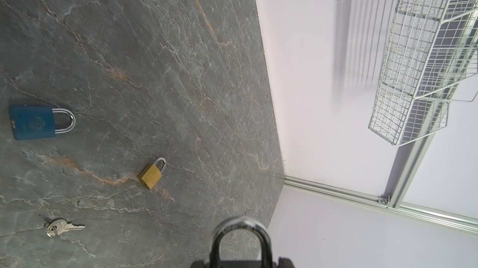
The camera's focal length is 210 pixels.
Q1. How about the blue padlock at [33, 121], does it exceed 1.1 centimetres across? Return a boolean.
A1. True

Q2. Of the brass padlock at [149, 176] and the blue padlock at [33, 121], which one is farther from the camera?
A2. The brass padlock.

